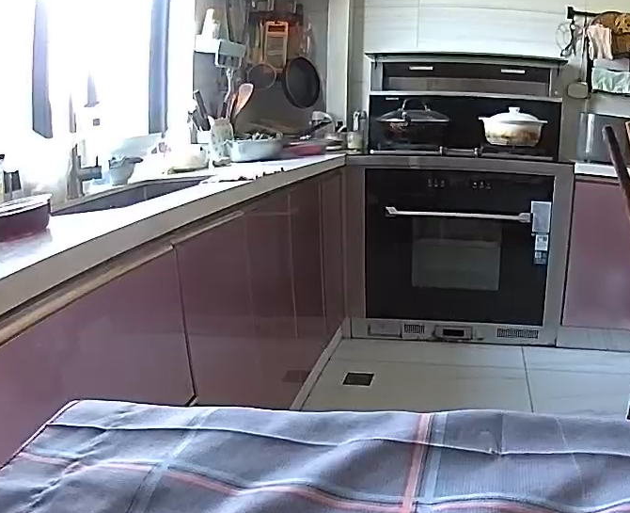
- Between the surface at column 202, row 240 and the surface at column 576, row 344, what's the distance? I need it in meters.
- Somewhere around 1.77 m.
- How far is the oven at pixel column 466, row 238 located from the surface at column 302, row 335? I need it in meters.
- approx 0.83 m
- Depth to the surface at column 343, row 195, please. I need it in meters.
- I'd say 2.40 m.
